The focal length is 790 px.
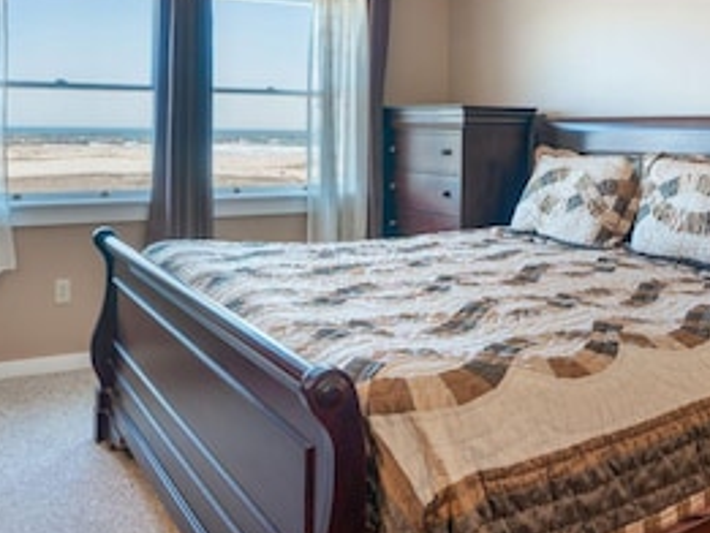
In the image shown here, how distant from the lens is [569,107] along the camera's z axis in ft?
13.0

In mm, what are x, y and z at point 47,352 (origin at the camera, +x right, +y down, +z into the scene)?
(-1486, 385, 4089)

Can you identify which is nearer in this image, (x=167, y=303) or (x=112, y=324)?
(x=167, y=303)

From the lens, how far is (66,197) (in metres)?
4.01

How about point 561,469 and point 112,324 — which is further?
point 112,324

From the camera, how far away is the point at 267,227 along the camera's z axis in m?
4.47

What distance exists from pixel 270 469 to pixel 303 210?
2.92 meters

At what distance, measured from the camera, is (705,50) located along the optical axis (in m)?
3.23

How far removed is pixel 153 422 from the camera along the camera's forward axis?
8.16 feet

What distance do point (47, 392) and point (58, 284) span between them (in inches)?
22.8

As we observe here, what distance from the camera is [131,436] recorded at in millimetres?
2713

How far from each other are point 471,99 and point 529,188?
4.41ft

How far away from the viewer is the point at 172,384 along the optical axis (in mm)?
2353

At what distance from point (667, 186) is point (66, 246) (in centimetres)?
287

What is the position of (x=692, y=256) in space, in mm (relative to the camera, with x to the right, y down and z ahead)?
(1191, -40, 2703)

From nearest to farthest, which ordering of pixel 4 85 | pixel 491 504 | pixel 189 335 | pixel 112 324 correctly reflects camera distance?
pixel 491 504 → pixel 189 335 → pixel 112 324 → pixel 4 85

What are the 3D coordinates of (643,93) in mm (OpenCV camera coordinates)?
(1367, -819, 3537)

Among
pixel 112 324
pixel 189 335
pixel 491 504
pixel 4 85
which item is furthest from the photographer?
pixel 4 85

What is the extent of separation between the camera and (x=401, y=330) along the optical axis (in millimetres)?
1927

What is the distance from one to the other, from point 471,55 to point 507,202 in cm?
114

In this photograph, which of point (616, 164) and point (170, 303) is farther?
point (616, 164)

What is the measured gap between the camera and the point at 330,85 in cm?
436

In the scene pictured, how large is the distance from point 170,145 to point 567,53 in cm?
211
